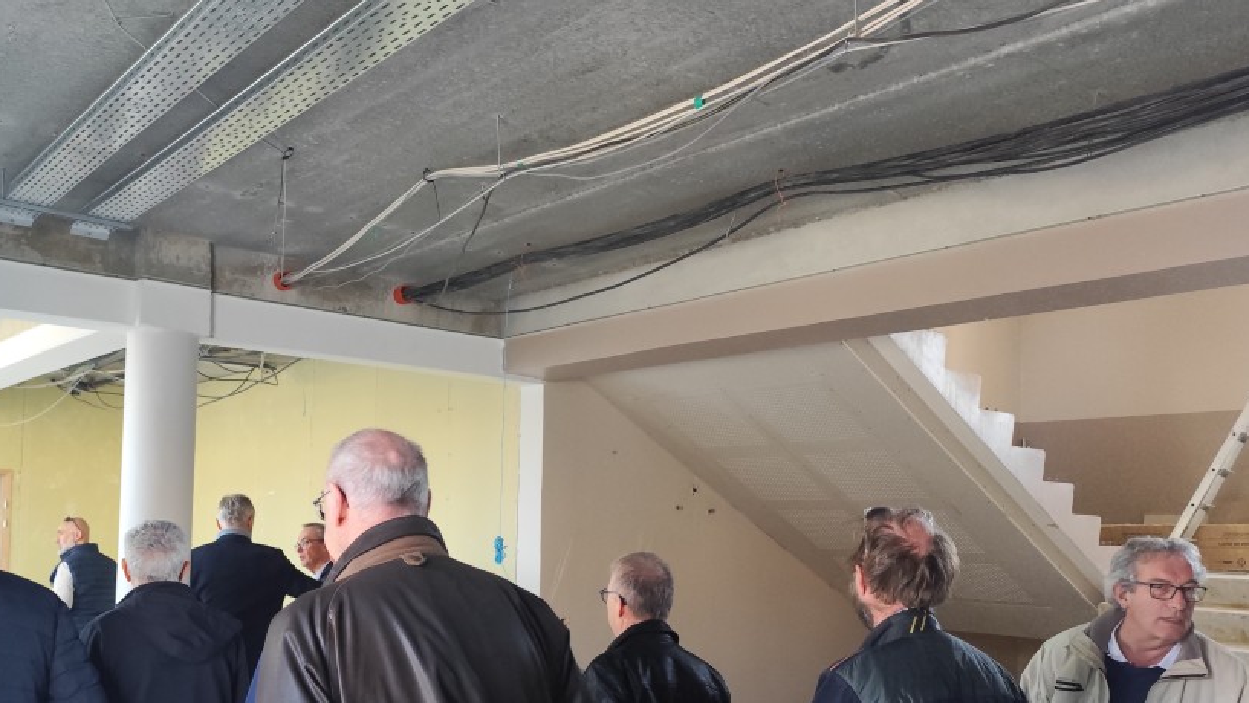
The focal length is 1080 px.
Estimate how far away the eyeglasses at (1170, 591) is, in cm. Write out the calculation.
Edge pixels: (1131, 585), (1205, 587)
True span ~ 18.9 cm
Span in pixels = sqrt((1205 - 1131)**2 + (587 - 585)**2) = 74 px
Depth = focal length * true span / span in pixels = 1080 * 18.9 / 74 = 275.8 cm
